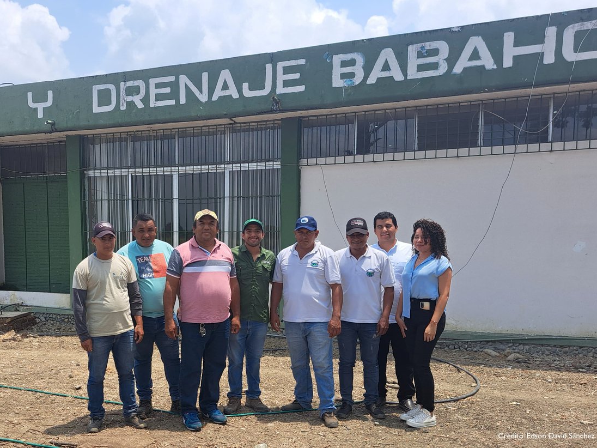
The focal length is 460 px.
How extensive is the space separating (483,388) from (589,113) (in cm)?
358

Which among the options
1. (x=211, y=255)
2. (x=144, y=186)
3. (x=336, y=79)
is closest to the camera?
(x=211, y=255)

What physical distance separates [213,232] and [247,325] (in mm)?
852

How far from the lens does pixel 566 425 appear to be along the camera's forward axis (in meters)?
3.75

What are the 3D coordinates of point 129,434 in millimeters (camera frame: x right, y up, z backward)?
(-1290, -1606, -3473)

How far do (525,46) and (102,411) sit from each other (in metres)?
5.85

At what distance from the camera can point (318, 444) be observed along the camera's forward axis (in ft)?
11.1

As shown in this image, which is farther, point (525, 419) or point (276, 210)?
point (276, 210)

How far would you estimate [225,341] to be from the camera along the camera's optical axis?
146 inches

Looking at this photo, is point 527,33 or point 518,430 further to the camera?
point 527,33

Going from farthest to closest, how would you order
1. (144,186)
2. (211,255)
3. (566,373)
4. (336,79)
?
(144,186), (336,79), (566,373), (211,255)

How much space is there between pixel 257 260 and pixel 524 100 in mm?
4239

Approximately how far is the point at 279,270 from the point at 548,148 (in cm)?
393

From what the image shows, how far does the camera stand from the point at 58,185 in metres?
8.48

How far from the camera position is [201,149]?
24.5 ft

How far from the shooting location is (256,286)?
3839 mm

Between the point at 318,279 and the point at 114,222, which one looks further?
the point at 114,222

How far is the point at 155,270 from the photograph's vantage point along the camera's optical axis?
3.81 m

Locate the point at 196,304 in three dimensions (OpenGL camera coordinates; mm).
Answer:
(-790, -621, -3520)

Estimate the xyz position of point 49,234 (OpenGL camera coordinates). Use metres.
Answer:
(-4.75, -0.20, -8.63)

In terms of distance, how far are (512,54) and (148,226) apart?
464 cm

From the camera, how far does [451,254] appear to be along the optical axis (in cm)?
611

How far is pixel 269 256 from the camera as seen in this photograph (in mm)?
3952
